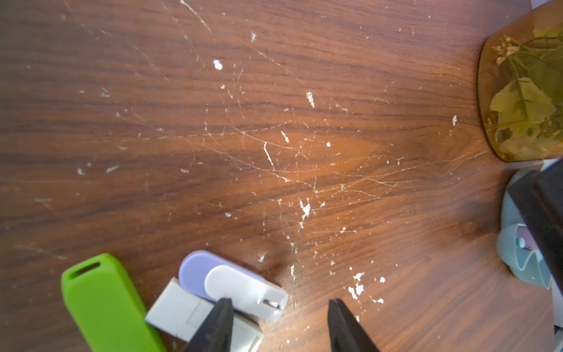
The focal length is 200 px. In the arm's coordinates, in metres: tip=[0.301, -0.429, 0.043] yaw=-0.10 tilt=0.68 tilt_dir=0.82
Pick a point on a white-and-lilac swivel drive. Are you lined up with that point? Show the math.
White-and-lilac swivel drive: at (237, 286)
Going straight down, the gripper lands at: (271, 288)
Gap right in the picture: about -0.018 m
Gap up in the picture: about 0.003 m
Picture right, in the arm's axes = (cos(yaw), sin(yaw)) = (cos(-0.10), sin(-0.10)) = (0.995, -0.100)
Picture up, in the arm's axes = (-sin(yaw), cos(yaw)) = (0.100, 0.995)
Move = gap right * picture right + gap up * picture up = -0.018 * (0.995, -0.100) + 0.003 * (0.100, 0.995) = (-0.018, 0.005) m
Goal = tip + move = (0.301, -0.429) + (-0.018, 0.005) = (0.283, -0.424) m
Distance to move = sqrt((-0.018)^2 + 0.005^2) = 0.019 m
Lined up (within 0.02 m)? 0.019 < 0.02, so yes
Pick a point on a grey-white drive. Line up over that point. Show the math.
Grey-white drive: at (179, 309)
Going straight down, the gripper lands at: (271, 288)
Gap right in the picture: about -0.045 m
Gap up in the picture: about -0.003 m
Picture right, in the arm's axes = (cos(yaw), sin(yaw)) = (cos(-0.10), sin(-0.10)) = (0.995, -0.100)
Picture up, in the arm's axes = (-sin(yaw), cos(yaw)) = (0.100, 0.995)
Move = gap right * picture right + gap up * picture up = -0.045 * (0.995, -0.100) + (-0.003) * (0.100, 0.995) = (-0.045, 0.002) m
Goal = tip + move = (0.301, -0.429) + (-0.045, 0.002) = (0.256, -0.427) m
Distance to move = sqrt((-0.045)^2 + 0.002^2) = 0.045 m
Lined up already (within 0.02 m)? 0.045 >= 0.02, so no
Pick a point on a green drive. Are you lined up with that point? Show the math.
Green drive: at (103, 305)
Going straight down, the gripper lands at: (271, 288)
Gap right in the picture: about -0.072 m
Gap up in the picture: about 0.006 m, ignoring height (the point only appears below the landing spot because of the viewpoint)
Picture right, in the arm's axes = (cos(yaw), sin(yaw)) = (cos(-0.10), sin(-0.10)) = (0.995, -0.100)
Picture up, in the arm's axes = (-sin(yaw), cos(yaw)) = (0.100, 0.995)
Move = gap right * picture right + gap up * picture up = -0.072 * (0.995, -0.100) + 0.006 * (0.100, 0.995) = (-0.071, 0.013) m
Goal = tip + move = (0.301, -0.429) + (-0.071, 0.013) = (0.230, -0.416) m
Distance to move = sqrt((-0.071)^2 + 0.013^2) = 0.072 m
Lined up (within 0.02 m)? 0.072 >= 0.02, so no
